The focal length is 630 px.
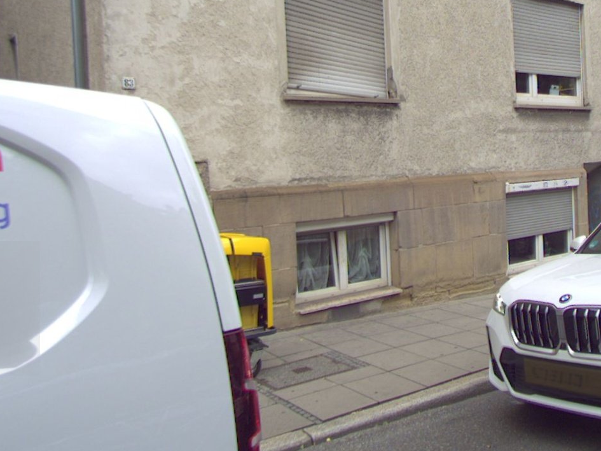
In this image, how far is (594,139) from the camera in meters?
9.90

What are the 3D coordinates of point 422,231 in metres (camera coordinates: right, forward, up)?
(1.58, 7.89, -0.08)

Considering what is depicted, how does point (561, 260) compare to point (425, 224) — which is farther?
point (425, 224)

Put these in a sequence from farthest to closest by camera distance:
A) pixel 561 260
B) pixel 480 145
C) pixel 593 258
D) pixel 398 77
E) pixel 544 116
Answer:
pixel 544 116
pixel 480 145
pixel 398 77
pixel 561 260
pixel 593 258

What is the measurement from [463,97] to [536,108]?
1.59 metres

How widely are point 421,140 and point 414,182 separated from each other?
55cm

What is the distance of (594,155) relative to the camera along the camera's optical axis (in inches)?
388

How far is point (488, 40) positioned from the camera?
8.49 m

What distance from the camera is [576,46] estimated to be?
9703mm

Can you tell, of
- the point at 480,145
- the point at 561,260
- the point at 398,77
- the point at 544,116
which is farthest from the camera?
the point at 544,116

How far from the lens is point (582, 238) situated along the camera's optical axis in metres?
5.31

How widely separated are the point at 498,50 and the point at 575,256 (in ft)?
15.8

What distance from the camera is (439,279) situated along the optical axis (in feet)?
26.5

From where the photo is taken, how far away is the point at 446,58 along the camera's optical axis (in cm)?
808

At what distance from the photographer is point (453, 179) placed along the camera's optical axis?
26.7 ft

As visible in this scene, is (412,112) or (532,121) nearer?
(412,112)

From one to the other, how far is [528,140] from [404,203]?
2.66m

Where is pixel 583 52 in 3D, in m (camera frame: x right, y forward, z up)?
(4.75, 9.80, 2.75)

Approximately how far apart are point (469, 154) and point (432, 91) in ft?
3.38

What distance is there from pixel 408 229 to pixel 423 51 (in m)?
2.22

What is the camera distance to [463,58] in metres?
8.25

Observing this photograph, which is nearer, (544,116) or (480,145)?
(480,145)

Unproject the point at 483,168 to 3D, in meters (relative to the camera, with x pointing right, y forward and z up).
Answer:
(2.60, 8.56, 0.76)
